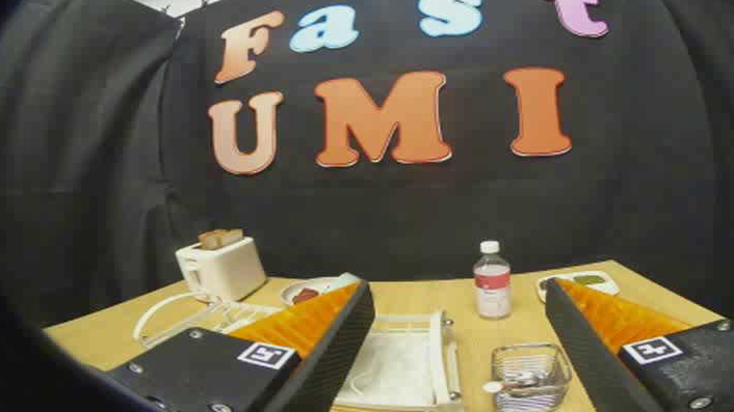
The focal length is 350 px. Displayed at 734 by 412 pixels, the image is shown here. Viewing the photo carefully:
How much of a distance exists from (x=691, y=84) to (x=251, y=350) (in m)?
1.04

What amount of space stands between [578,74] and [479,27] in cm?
26.8

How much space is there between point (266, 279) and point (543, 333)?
0.69 meters

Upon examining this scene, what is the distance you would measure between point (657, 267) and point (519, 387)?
616 millimetres

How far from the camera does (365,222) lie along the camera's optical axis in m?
0.84

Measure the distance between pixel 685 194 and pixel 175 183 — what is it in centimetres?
154.8

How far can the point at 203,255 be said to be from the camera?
711mm

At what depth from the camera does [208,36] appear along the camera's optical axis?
1.02 m

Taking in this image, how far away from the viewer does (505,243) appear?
730mm

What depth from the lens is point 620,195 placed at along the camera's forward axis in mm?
635

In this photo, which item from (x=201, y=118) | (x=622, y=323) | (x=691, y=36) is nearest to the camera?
(x=622, y=323)

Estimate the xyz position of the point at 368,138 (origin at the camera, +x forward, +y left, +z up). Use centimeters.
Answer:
(82.5, -0.2, 16.3)

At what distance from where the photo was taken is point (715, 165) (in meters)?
0.52

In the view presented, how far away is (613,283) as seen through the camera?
19.72 inches

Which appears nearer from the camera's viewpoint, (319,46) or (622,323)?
(622,323)

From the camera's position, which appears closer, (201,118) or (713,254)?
(713,254)

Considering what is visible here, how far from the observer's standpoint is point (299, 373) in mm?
86

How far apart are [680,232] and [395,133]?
2.528ft

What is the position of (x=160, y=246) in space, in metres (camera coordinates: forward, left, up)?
(1.094, 0.782, -0.139)

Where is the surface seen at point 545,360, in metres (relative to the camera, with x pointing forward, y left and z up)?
(0.340, -0.207, -0.188)

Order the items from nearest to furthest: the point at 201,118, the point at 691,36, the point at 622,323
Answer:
the point at 622,323 < the point at 691,36 < the point at 201,118

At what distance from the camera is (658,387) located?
4.9 cm

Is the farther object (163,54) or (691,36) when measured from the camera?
(163,54)
